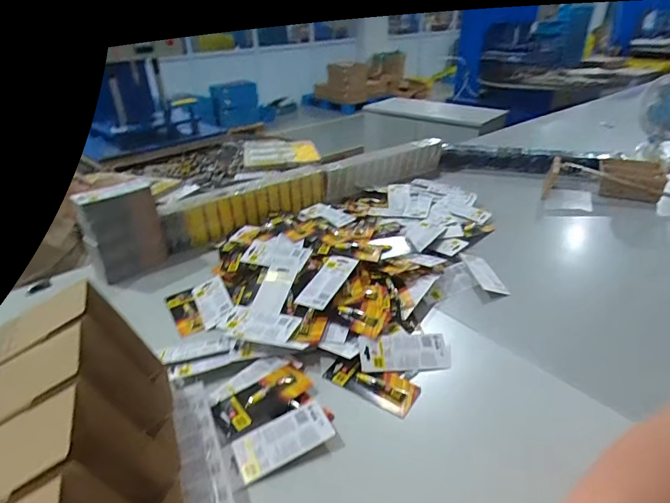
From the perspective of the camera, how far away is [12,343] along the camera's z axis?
1.605ft

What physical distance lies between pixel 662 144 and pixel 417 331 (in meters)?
1.20

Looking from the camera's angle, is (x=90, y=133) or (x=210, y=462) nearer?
(x=210, y=462)

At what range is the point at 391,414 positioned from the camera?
25.72 inches

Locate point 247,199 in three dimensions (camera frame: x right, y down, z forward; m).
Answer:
(-0.241, -0.144, 1.149)

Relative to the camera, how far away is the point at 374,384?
691 mm

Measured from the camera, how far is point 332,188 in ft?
4.36

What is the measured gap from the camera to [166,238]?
3.466ft

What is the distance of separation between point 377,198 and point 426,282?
1.642ft

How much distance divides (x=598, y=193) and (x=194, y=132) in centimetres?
165.1

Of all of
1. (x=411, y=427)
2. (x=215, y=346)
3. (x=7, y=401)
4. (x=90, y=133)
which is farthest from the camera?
(x=90, y=133)

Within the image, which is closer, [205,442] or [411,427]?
[205,442]

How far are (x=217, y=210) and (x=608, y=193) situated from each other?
114.7 cm

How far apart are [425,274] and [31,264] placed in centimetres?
102.4

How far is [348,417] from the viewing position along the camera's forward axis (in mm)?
645

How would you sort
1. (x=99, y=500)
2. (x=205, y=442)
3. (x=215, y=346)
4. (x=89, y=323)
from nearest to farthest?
(x=99, y=500) < (x=89, y=323) < (x=205, y=442) < (x=215, y=346)

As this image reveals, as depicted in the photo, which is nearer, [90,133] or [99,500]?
[99,500]

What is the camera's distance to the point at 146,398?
54.5 centimetres

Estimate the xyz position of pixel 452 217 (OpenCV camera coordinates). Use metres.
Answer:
(0.320, -0.092, 1.140)

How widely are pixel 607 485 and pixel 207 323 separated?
697 millimetres

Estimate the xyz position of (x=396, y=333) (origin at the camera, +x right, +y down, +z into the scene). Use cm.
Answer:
(11.3, 15.0, 76.9)

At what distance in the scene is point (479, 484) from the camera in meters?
0.59

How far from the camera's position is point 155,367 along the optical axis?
626 mm
